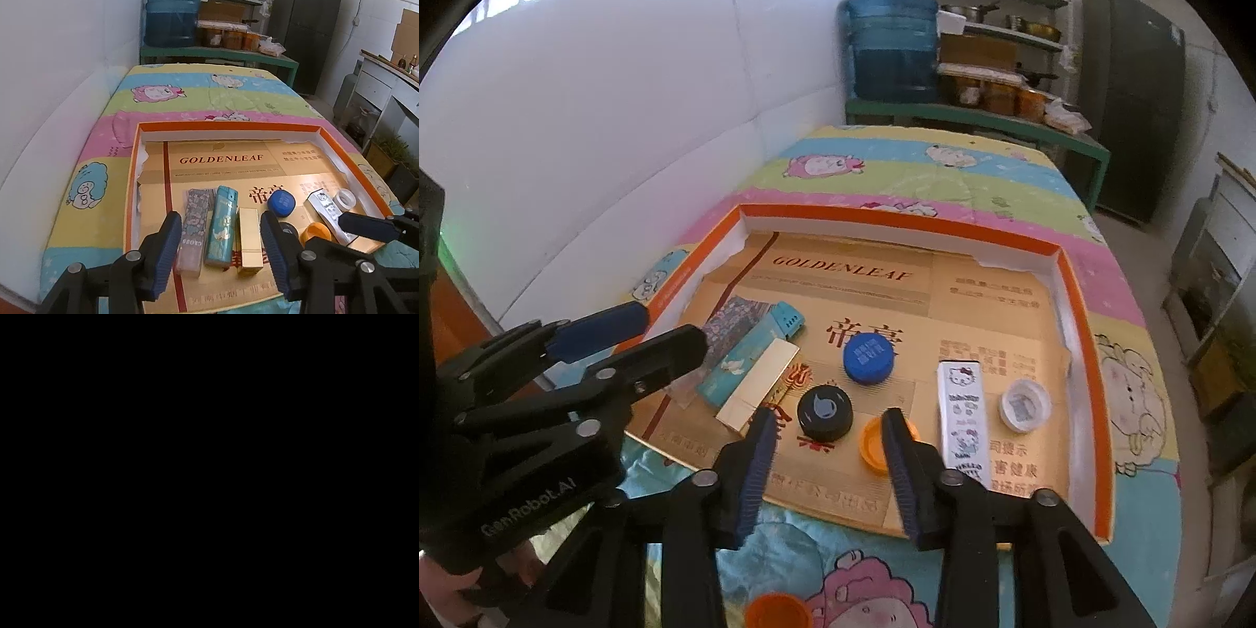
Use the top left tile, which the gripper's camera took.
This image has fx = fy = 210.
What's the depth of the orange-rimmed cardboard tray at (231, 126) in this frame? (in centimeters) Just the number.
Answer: 29
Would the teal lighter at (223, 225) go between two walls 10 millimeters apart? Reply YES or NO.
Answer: NO.
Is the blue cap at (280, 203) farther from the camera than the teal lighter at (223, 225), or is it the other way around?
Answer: blue cap
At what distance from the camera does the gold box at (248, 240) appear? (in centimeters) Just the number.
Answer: 17
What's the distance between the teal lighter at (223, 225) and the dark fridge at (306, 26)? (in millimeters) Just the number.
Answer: 2142
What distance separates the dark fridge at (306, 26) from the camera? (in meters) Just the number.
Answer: 1.57
